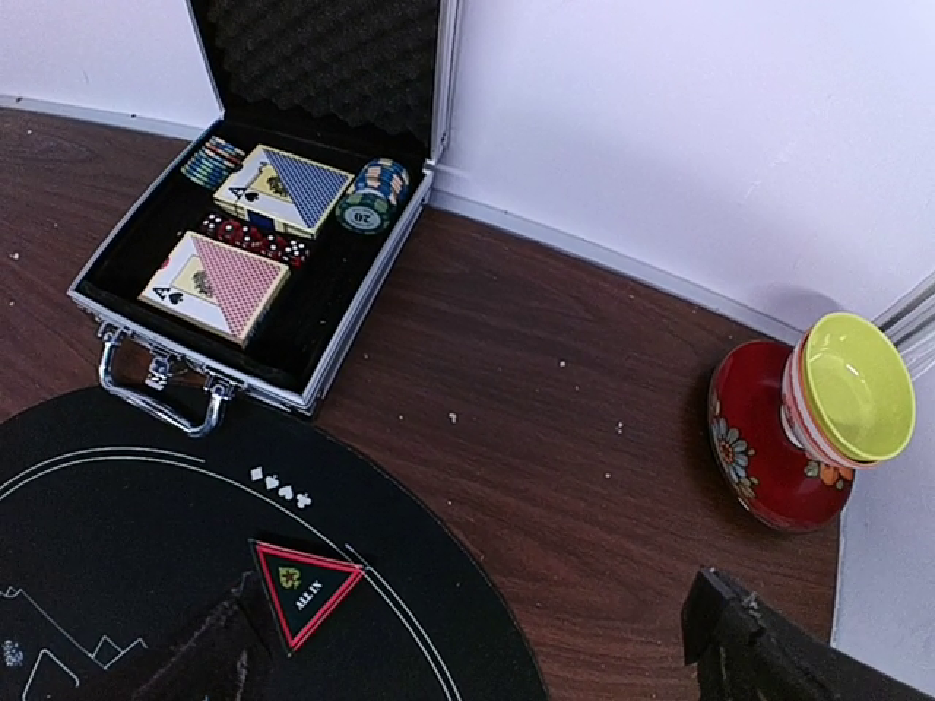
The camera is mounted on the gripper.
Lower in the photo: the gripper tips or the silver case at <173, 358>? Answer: The gripper tips are lower in the photo.
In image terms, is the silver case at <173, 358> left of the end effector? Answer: yes
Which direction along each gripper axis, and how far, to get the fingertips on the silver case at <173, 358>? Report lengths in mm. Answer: You'd move 187 millimetres left, 26 millimetres down and 177 millimetres forward.
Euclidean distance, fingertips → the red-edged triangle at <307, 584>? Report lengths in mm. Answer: The gap is 192 millimetres.
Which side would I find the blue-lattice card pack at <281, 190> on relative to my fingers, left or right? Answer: Left, judging by the image.
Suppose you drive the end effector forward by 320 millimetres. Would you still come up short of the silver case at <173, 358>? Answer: no
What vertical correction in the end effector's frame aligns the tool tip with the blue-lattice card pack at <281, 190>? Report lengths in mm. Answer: It's 58 millimetres up in the gripper's frame.
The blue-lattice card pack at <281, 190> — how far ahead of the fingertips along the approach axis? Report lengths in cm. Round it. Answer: Close to 29 centimetres.
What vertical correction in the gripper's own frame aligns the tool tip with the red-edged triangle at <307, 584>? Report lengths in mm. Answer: Go 130 millimetres down.
